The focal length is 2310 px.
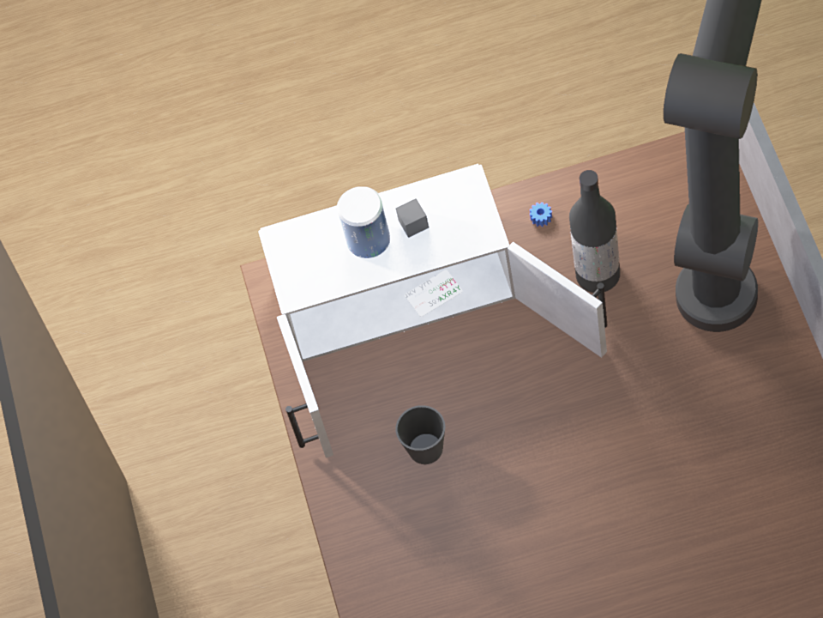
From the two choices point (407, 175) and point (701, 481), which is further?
point (407, 175)

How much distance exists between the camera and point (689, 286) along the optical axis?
3851 millimetres

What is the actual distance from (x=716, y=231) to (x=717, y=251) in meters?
0.07

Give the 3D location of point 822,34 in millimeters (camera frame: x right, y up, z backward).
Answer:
(870, 580, -4895)

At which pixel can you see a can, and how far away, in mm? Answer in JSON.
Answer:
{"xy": [363, 222], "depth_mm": 3700}

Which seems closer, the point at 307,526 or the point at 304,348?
the point at 304,348

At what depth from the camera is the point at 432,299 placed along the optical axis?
392.7cm

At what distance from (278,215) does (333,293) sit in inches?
42.91

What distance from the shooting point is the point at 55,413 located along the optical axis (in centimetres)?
381.1

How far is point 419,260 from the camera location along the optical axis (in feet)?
12.40

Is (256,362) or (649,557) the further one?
(256,362)

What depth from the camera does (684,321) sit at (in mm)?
3859

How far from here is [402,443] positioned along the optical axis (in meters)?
3.72

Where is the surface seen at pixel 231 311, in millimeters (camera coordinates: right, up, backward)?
(-369, -4, -4733)

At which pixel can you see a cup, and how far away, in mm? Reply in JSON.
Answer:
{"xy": [422, 433], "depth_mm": 3807}

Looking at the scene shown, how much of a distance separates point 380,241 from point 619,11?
142.7 cm

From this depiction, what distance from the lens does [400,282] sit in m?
3.95

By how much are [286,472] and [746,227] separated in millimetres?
1248

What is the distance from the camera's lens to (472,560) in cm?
369.1
